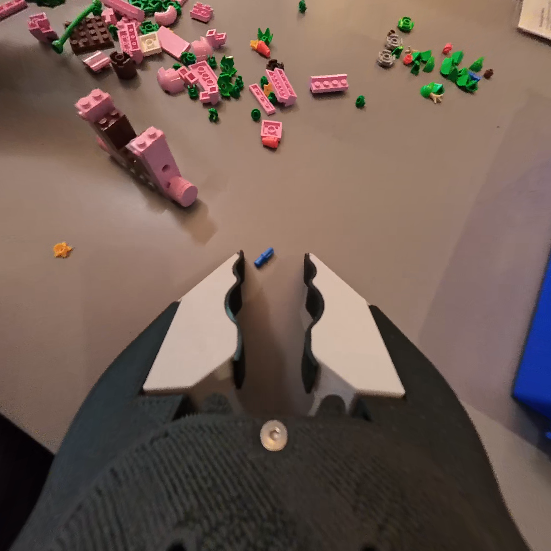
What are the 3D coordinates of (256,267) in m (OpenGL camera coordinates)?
(-0.013, 0.005, -0.155)

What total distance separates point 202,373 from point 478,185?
0.25 meters

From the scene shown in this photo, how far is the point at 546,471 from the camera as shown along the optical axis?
13.5cm

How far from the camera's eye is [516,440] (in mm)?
138

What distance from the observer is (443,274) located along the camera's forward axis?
0.17m

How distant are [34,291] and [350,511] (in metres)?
0.19

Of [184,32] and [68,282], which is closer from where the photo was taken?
[68,282]

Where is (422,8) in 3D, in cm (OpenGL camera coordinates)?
(15.8, 28.7, -24.9)

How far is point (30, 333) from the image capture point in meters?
0.13

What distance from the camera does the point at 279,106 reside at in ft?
0.64

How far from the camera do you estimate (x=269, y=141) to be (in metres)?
0.18

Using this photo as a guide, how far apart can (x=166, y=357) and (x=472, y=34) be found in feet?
1.34

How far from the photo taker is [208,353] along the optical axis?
0.237 feet

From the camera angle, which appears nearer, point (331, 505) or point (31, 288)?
point (331, 505)

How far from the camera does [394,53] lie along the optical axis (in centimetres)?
22.3

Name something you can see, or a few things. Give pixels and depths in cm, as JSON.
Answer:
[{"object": "grey table", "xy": [372, 193], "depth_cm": 17.9}, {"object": "small blue pin", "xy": [264, 257], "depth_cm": 15.3}, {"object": "orange star", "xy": [62, 249], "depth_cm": 14.7}]

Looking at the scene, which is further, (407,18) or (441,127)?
(407,18)

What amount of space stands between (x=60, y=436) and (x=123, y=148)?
0.17 metres
